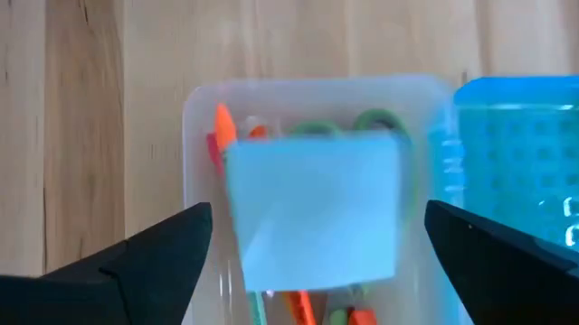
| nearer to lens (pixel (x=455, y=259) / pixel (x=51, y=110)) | pixel (x=455, y=259) |
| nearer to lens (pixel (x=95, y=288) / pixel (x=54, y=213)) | pixel (x=95, y=288) |
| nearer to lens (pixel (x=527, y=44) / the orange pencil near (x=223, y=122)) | the orange pencil near (x=223, y=122) |
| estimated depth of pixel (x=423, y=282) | 17 centimetres |
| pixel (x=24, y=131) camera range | 17 centimetres |
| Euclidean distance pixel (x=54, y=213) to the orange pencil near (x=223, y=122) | 11 centimetres |
